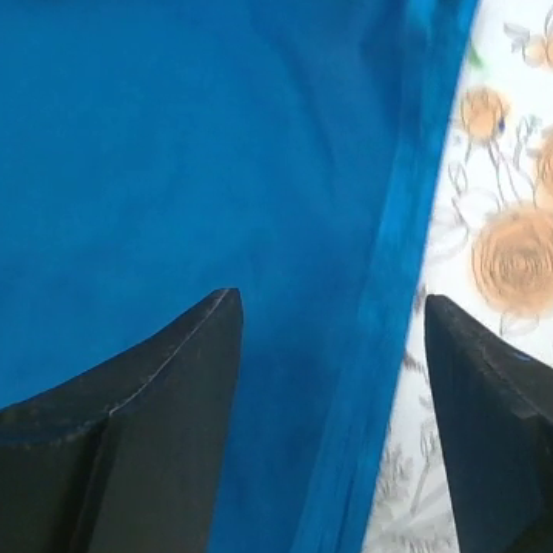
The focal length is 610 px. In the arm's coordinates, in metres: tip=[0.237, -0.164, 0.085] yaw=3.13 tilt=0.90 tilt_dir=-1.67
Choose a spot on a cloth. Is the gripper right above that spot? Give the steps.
Cloth: pixel (168, 105)
Where the gripper would land: (312, 288)
Gap right in the picture ≈ -0.051 m
Gap up in the picture ≈ 0.063 m
Picture right, in the arm's axes = (cos(yaw), sin(yaw)) = (cos(3.13), sin(3.13)) = (-1.000, 0.012)
Picture up, in the arm's axes = (-sin(yaw), cos(yaw)) = (-0.012, -1.000)
Move = gap right * picture right + gap up * picture up = -0.051 * (-1.000, 0.012) + 0.063 * (-0.012, -1.000) = (0.050, -0.064) m
Goal = tip + move = (0.237, -0.164) + (0.050, -0.064) = (0.287, -0.228) m
Distance to move = sqrt(0.050^2 + (-0.064)^2) = 0.081 m
Lined up (within 0.02 m)? 0.081 >= 0.02, so no
